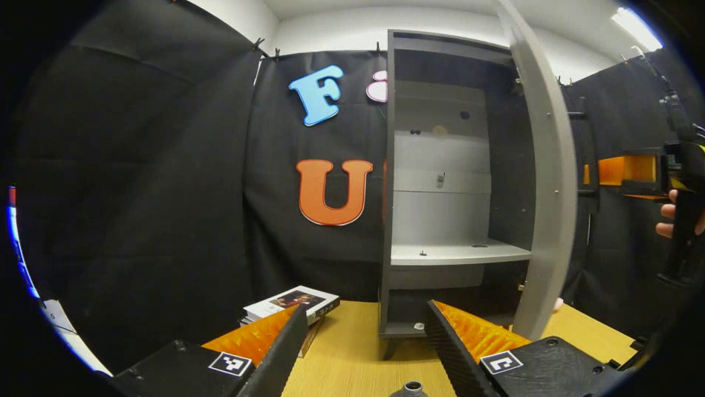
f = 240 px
Please tell me the depth of the surface at column 239, row 150 as seen from the camera.
[1] 1.592 m
[2] 2.758 m
[3] 0.919 m
[4] 0.531 m
=> [3]
Please tell me the depth of the surface at column 356, row 294 as seen from the camera.
[1] 0.894 m
[2] 0.553 m
[3] 1.445 m
=> [1]
Please tell me the depth of the surface at column 280, row 159 as seen from the camera.
[1] 1.768 m
[2] 3.216 m
[3] 0.972 m
[4] 5.848 m
=> [3]
Please tell me the depth of the surface at column 443, row 288 as seen from the camera.
[1] 0.390 m
[2] 0.227 m
[3] 0.132 m
[4] 0.669 m
=> [4]
Please tell me the depth of the surface at column 540, row 332 as seen from the camera.
[1] 0.629 m
[2] 0.302 m
=> [2]
Please tell me the depth of the surface at column 185, row 291 as seen from the camera.
[1] 0.445 m
[2] 0.314 m
[3] 0.630 m
[4] 0.222 m
=> [3]
